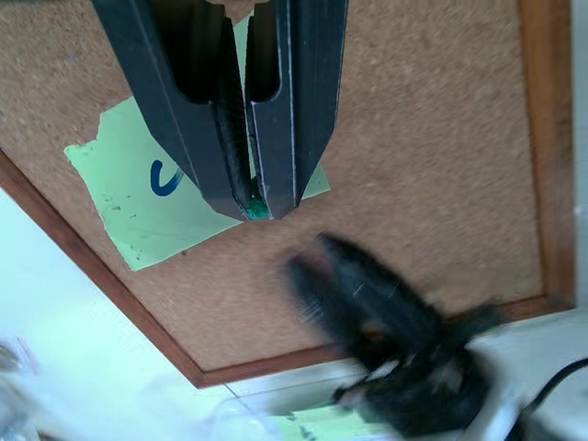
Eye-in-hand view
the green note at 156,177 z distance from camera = 201 millimeters
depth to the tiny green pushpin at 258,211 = 94 millimeters
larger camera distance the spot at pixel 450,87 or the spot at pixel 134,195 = the spot at pixel 134,195
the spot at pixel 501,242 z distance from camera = 213 millimeters
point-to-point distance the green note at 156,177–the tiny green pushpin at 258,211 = 129 millimeters
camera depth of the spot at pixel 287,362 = 290 millimeters
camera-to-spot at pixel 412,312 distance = 163 millimeters
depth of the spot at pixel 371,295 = 164 millimeters
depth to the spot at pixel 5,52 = 166 millimeters
